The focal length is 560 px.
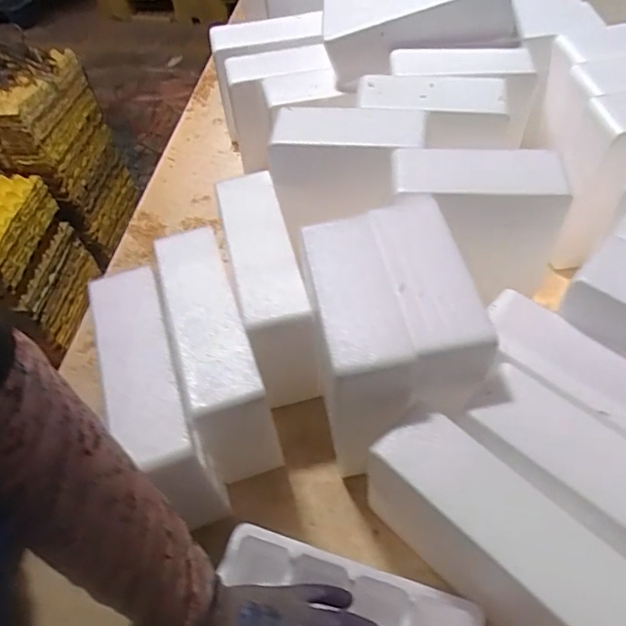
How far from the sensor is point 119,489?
401mm

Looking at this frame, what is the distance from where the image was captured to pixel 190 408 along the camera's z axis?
519mm

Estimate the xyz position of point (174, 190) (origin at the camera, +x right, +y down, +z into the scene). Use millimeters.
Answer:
(-254, -226, 1030)

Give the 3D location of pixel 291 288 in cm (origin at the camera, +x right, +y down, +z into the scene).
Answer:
(-2.3, -2.6, 59.7)

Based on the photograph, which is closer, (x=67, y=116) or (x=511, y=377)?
(x=511, y=377)

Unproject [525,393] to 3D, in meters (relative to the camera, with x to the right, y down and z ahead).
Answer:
(0.199, 0.075, 0.523)

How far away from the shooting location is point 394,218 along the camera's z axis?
0.563 metres

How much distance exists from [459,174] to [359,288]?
0.723 feet

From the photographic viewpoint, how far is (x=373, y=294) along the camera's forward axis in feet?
1.660

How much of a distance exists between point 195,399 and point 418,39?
571 mm

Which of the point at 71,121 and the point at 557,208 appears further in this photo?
the point at 71,121

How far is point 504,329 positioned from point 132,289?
1.279ft

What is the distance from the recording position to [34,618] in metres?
0.586

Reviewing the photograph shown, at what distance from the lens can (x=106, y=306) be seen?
599mm

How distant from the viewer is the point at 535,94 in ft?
2.278

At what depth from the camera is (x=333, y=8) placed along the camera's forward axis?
977mm

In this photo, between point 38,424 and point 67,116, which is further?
point 67,116

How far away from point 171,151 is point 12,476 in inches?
33.87

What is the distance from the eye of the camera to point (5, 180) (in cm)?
156.4

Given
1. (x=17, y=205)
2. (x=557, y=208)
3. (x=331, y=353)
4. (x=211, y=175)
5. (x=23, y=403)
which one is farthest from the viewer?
(x=17, y=205)

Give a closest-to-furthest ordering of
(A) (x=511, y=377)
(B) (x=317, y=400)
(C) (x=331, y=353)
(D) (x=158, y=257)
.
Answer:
(C) (x=331, y=353) → (A) (x=511, y=377) → (D) (x=158, y=257) → (B) (x=317, y=400)

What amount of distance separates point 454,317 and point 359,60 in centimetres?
49.3

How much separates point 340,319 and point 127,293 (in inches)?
9.97
